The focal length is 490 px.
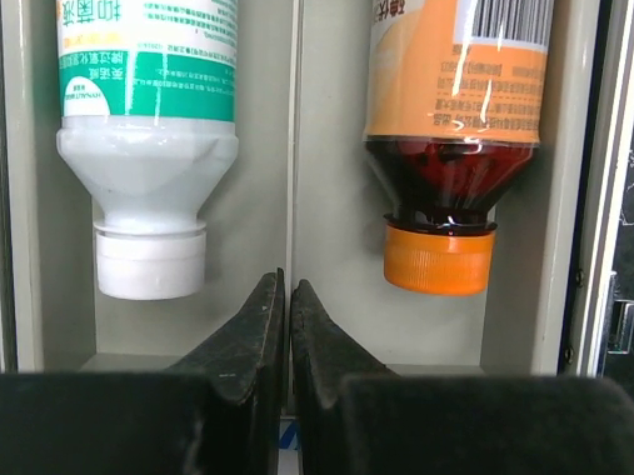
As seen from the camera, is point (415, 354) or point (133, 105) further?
point (415, 354)

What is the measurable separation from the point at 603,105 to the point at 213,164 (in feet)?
0.321

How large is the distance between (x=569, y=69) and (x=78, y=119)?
11.9 cm

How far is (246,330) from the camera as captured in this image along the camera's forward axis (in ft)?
0.325

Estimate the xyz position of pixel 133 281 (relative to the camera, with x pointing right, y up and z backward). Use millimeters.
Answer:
(-47, -11, -123)

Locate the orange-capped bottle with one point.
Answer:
(453, 111)

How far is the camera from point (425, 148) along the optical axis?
11.8cm

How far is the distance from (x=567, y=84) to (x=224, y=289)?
11.5 cm

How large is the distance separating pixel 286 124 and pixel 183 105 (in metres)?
0.046

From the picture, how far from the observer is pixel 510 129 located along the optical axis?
0.118 meters

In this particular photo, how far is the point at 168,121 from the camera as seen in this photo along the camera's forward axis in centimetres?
11.3

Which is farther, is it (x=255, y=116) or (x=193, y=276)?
(x=255, y=116)

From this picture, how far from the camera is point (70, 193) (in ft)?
0.451

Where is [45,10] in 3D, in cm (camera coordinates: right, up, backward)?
(-6.9, 5.8, -11.9)

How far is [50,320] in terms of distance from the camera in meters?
0.131

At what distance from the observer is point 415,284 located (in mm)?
130

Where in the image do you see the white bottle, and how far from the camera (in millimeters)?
(149, 111), 111 millimeters

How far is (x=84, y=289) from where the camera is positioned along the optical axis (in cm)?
15.1

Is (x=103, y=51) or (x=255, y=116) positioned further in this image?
(x=255, y=116)
